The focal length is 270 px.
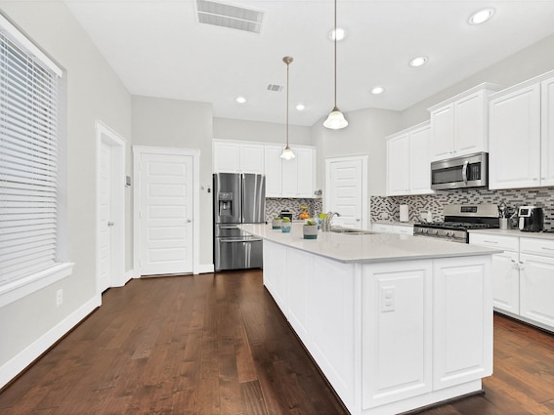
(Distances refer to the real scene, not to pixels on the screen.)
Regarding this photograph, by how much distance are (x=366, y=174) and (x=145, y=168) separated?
381cm

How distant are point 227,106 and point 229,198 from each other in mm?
1664

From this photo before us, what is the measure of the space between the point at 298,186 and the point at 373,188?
1534 mm

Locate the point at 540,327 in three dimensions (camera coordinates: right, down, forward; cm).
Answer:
(240, 109, 239)

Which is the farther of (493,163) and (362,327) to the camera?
(493,163)

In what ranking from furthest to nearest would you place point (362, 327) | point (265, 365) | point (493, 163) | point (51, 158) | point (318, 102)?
point (318, 102) → point (493, 163) → point (51, 158) → point (265, 365) → point (362, 327)

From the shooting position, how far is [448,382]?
4.96 feet

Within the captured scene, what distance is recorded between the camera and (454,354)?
152 centimetres

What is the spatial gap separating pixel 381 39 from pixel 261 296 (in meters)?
3.29

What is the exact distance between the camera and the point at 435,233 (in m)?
3.49

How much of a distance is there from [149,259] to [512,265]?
15.9ft

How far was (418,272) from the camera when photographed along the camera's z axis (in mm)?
1452

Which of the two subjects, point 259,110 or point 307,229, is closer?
point 307,229

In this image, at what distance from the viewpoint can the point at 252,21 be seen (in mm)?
2688

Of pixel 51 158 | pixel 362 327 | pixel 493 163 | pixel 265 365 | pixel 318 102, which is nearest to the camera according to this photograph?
pixel 362 327

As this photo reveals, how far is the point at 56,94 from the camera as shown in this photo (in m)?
2.50

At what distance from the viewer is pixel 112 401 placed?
5.40 feet

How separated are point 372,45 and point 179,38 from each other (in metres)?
2.13

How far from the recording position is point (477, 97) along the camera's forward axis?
10.2 ft

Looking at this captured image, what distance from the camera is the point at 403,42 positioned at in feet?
9.71

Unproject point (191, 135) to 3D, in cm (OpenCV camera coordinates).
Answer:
(-146, -123, 475)

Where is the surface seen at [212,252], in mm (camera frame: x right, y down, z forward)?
(-1136, 799, 4924)

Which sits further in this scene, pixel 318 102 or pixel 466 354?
pixel 318 102
